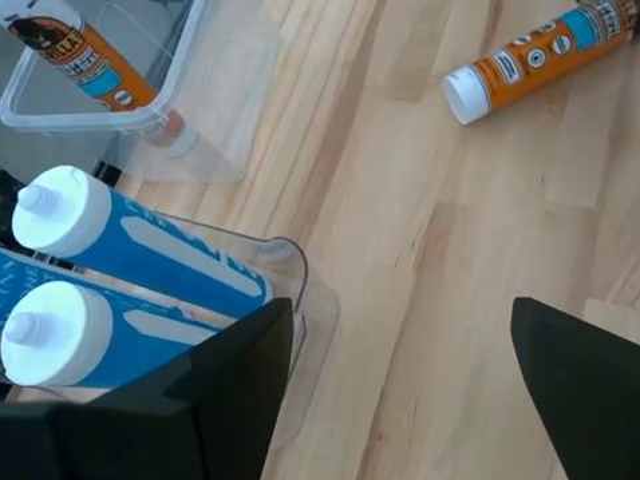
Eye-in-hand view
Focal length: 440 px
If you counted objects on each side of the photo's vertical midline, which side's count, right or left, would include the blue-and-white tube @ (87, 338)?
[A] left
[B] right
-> [A] left
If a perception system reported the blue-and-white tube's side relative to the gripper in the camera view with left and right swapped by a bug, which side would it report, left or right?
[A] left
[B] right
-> [B] right
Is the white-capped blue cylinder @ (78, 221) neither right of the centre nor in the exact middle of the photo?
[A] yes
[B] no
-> [A] yes
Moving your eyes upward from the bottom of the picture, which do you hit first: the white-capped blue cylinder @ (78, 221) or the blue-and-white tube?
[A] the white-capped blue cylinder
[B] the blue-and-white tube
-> [B] the blue-and-white tube
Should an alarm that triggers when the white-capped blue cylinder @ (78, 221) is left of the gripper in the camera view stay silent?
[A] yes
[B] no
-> [B] no
